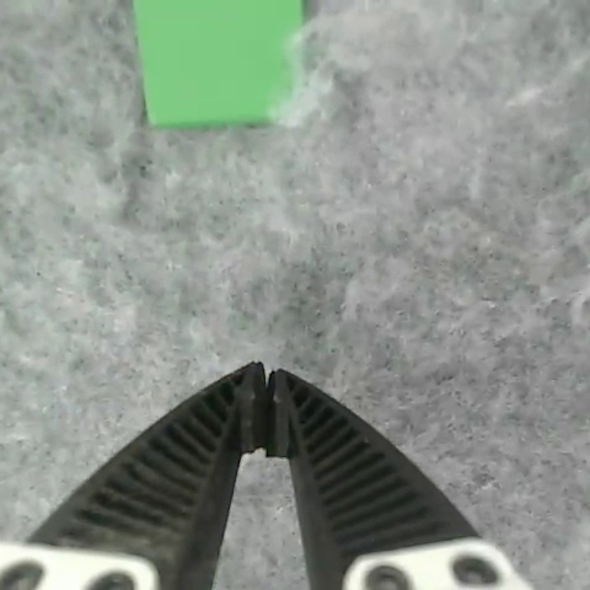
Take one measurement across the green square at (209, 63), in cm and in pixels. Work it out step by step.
Physical size: about 3.2 cm
Endpoints: (141, 63), (295, 63)
Apparent size = 295 - 141 = 154 px
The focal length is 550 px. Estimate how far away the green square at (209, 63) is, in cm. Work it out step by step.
Depth = focal length * physical size / apparent size = 550 * 3.2 / 154 = 11.4 cm
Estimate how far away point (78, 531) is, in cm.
7.9
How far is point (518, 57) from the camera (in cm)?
13.4
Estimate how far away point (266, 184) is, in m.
0.13
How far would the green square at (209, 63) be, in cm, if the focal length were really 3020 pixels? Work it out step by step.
Depth = focal length * physical size / apparent size = 3020 * 3.2 / 154 = 62.8 cm
